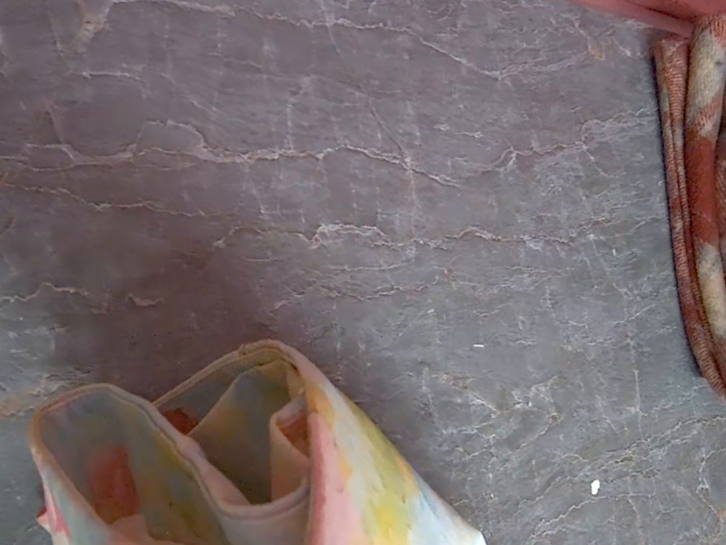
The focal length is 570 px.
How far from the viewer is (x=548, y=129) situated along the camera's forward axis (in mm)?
366

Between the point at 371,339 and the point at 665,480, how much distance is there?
0.641 ft

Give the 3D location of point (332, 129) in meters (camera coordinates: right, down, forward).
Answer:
(-0.018, -0.067, 0.305)

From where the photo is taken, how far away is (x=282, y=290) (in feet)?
0.892

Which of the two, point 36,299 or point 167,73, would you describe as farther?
point 167,73

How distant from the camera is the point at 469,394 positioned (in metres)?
0.301

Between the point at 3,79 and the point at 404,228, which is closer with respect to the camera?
the point at 3,79

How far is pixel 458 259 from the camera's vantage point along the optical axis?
318mm

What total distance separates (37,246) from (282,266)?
0.108m

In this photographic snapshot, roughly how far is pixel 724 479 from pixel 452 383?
19.1 cm

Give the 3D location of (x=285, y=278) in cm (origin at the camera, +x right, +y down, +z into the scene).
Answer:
(-3.8, 0.4, 27.4)

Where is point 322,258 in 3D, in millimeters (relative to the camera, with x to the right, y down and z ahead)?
(-22, -5, 285)

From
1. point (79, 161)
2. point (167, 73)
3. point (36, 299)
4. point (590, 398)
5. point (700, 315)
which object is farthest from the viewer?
point (700, 315)

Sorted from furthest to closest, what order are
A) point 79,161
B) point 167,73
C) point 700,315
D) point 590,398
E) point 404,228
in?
point 700,315 → point 590,398 → point 404,228 → point 167,73 → point 79,161

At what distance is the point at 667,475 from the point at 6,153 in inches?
14.85

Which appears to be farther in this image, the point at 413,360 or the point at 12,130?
the point at 413,360

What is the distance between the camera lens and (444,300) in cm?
30.8

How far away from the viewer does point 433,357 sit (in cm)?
29.7

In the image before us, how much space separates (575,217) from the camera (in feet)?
1.177

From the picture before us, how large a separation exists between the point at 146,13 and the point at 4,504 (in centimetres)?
21.5

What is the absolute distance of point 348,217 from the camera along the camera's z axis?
0.973 feet

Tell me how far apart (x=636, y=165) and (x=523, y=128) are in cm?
8.5

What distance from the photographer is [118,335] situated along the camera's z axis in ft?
0.774
